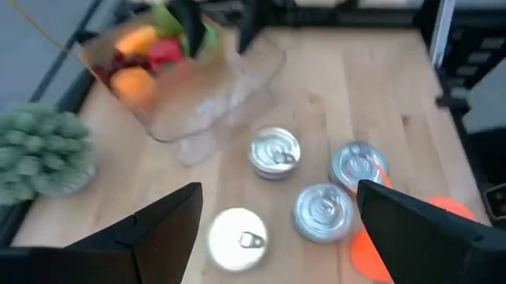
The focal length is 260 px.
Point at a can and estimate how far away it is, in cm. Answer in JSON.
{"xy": [324, 212], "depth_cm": 36.4}
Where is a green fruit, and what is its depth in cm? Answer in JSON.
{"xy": [168, 26], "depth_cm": 53.0}
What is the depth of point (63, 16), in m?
1.984
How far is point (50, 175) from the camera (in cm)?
34.1
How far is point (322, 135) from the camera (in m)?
0.469
